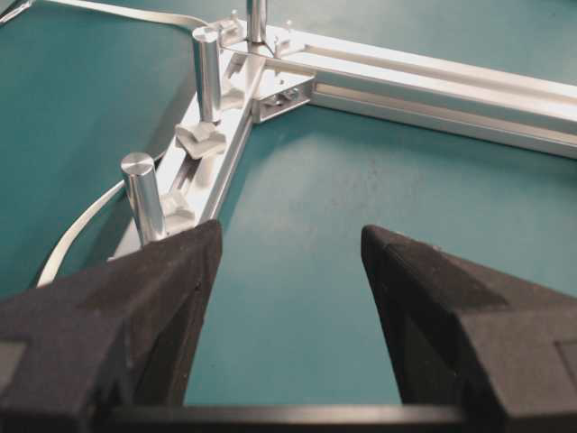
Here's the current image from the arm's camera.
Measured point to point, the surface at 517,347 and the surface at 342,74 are 10.2 in apart.
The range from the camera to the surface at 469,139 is 13.3 in.
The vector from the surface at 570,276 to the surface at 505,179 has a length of 2.5 in.
